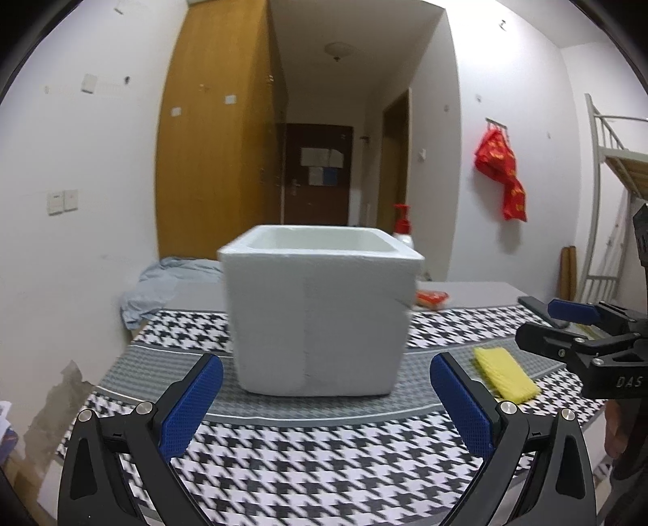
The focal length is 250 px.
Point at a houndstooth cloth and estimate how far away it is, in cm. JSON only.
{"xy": [308, 469], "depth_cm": 17.1}
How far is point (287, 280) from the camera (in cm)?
20.5
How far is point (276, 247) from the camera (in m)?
0.35
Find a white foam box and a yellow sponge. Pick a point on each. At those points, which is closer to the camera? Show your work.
White foam box: at (320, 307), depth ≈ 21.5 cm
Yellow sponge: at (506, 374), depth ≈ 25.8 cm
Comparison: 21.5 < 25.8
Closer to the camera: white foam box
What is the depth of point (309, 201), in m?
3.77
